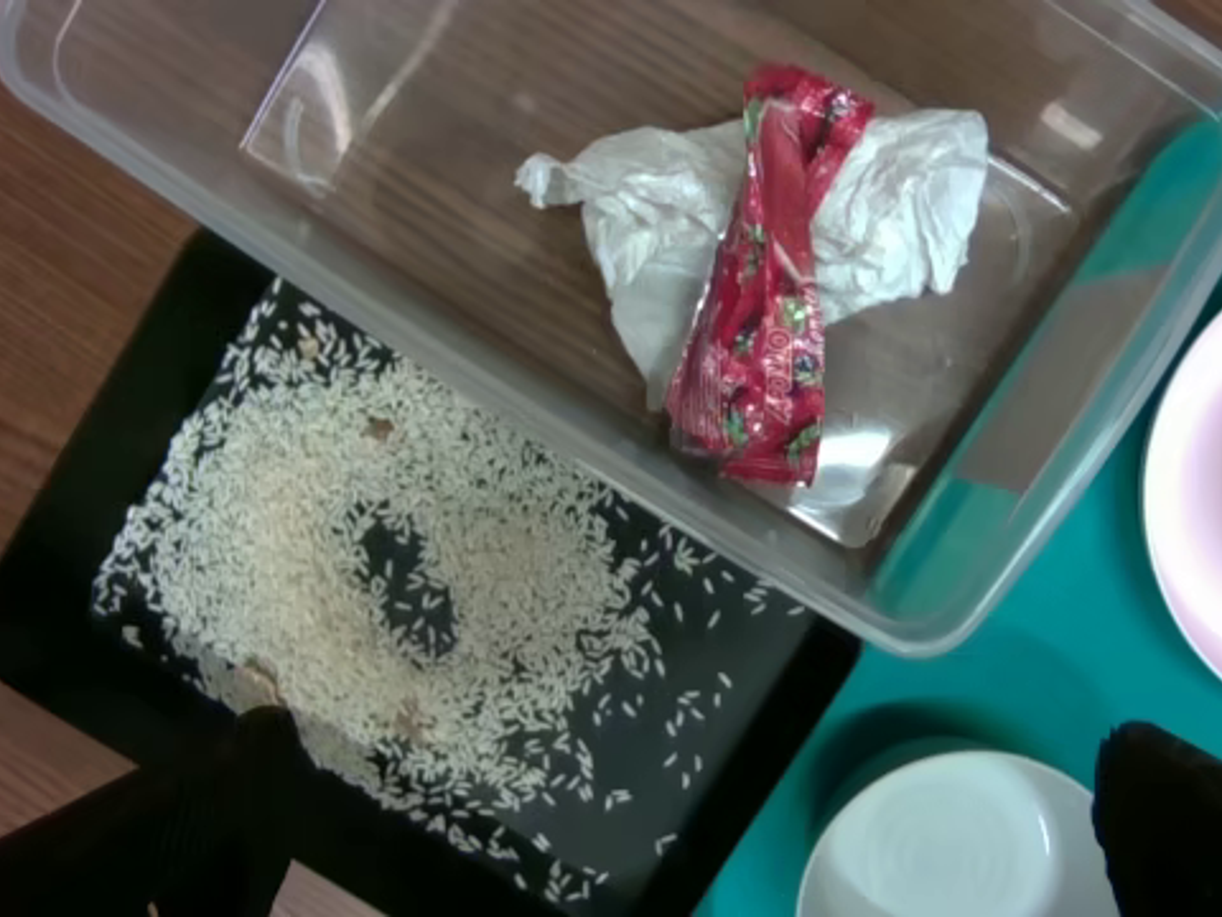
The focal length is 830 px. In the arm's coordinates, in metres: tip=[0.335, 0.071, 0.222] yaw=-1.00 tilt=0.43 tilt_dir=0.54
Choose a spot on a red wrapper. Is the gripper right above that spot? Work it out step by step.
Red wrapper: at (744, 403)
Spot straight below the gripper: (694, 533)
Gap right in the picture ≈ 0.016 m
Gap up in the picture ≈ 0.048 m
Picture right, in the arm's axes = (cos(yaw), sin(yaw)) = (cos(-1.00), sin(-1.00)) = (0.540, -0.841)
Picture up, in the arm's axes = (-sin(yaw), cos(yaw)) = (0.841, 0.540)
Move = gap right · picture right + gap up · picture up = 0.016 · (0.540, -0.841) + 0.048 · (0.841, 0.540) = (0.049, 0.012) m
Target = tip + move = (0.335, 0.071) + (0.049, 0.012) = (0.384, 0.083) m
Length of the move = √(0.049² + 0.012²) = 0.050 m
Lined up (within 0.02 m)? 0.050 ≥ 0.02, so no
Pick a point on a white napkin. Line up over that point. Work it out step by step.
White napkin: at (655, 179)
Spot straight below the gripper: (694, 533)
Gap right in the picture ≈ -0.014 m
Gap up in the picture ≈ 0.118 m
Picture right, in the arm's axes = (cos(yaw), sin(yaw)) = (cos(-1.00), sin(-1.00)) = (0.540, -0.841)
Picture up, in the arm's axes = (-sin(yaw), cos(yaw)) = (0.841, 0.540)
Move = gap right · picture right + gap up · picture up = -0.014 · (0.540, -0.841) + 0.118 · (0.841, 0.540) = (0.092, 0.075) m
Target = tip + move = (0.335, 0.071) + (0.092, 0.075) = (0.427, 0.146) m
Length of the move = √(0.092² + 0.075²) = 0.119 m
Lined up before the move (within 0.02 m)? 0.119 ≥ 0.02, so no
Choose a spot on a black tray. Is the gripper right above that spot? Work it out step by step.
Black tray: at (54, 653)
Spot straight below the gripper: (694, 533)
Gap right in the picture ≈ -0.245 m
Gap up in the picture ≈ -0.048 m
Picture right, in the arm's axes = (cos(yaw), sin(yaw)) = (cos(-1.00), sin(-1.00)) = (0.540, -0.841)
Picture up, in the arm's axes = (-sin(yaw), cos(yaw)) = (0.841, 0.540)
Move = gap right · picture right + gap up · picture up = -0.245 · (0.540, -0.841) + (-0.048) · (0.841, 0.540) = (-0.173, 0.180) m
Target = tip + move = (0.335, 0.071) + (-0.173, 0.180) = (0.162, 0.251) m
Length of the move = √((-0.173)² + 0.180²) = 0.250 m
Lined up (within 0.02 m)? 0.250 ≥ 0.02, so no
